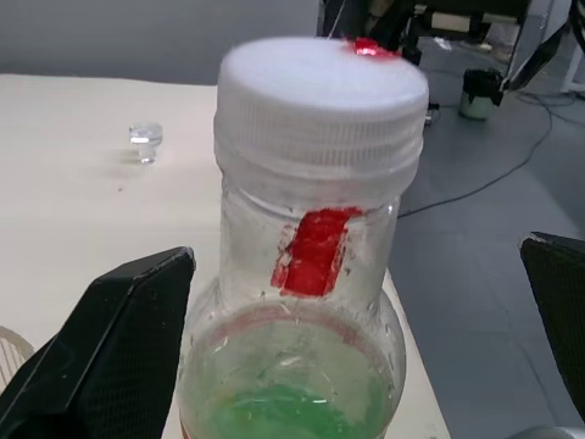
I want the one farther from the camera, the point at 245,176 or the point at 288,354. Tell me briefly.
The point at 288,354 is deeper.

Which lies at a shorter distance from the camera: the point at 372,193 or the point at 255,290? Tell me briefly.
Going with the point at 372,193.

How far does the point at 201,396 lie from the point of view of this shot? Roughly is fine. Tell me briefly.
Looks like 119 mm.

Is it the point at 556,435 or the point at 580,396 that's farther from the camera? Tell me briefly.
The farther one is the point at 556,435.

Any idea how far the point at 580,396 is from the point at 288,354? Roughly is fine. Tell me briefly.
I'd say 59 mm.

